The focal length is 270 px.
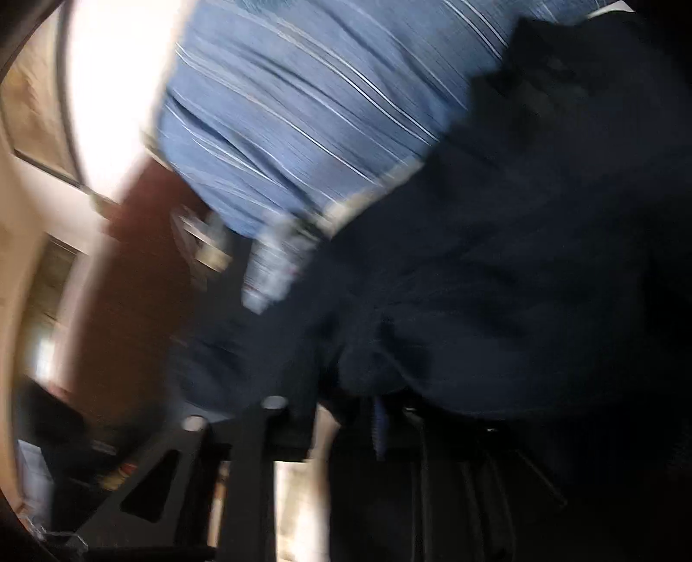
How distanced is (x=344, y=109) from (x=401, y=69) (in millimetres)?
86

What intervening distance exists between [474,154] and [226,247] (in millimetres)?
542

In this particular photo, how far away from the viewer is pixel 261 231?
1.673 ft

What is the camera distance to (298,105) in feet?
0.929

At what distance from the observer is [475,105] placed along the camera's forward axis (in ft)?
0.585

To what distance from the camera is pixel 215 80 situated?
0.288m

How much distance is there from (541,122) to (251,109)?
1.193ft

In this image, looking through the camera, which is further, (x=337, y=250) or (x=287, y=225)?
(x=287, y=225)

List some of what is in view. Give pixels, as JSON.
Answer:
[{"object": "dark garment", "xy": [498, 281]}]

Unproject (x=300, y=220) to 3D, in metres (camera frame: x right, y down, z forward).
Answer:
(-0.071, -0.105, 0.428)

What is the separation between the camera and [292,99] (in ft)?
0.914

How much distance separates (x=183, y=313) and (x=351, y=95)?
625mm

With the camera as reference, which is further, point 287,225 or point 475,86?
point 287,225

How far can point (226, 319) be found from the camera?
453 millimetres

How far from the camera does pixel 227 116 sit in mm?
337

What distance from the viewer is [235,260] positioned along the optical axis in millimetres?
540

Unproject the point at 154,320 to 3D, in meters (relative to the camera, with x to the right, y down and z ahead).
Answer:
(-0.486, 0.093, 0.554)
